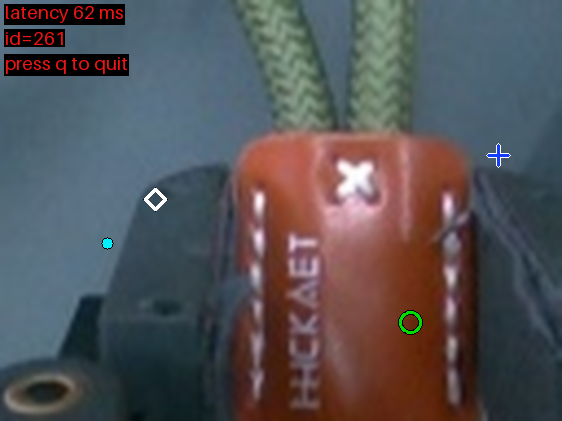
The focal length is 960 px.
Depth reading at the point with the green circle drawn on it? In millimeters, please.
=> 100 mm.
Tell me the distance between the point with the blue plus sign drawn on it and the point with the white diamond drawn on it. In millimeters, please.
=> 79 mm.
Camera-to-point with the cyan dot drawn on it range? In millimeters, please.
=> 164 mm.
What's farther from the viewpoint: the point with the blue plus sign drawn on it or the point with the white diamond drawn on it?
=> The point with the blue plus sign drawn on it.
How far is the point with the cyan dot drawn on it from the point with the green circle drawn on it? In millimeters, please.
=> 78 mm.
